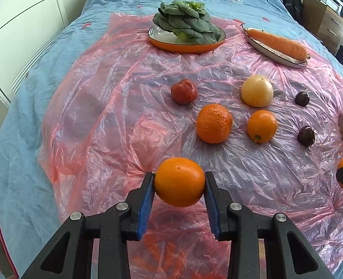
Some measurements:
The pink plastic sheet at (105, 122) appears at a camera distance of 16.3 centimeters.
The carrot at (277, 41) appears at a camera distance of 26.0 centimeters.
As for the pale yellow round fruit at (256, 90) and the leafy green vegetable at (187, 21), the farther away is the leafy green vegetable.
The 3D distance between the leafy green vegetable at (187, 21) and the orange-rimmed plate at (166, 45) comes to 6.6 centimeters.
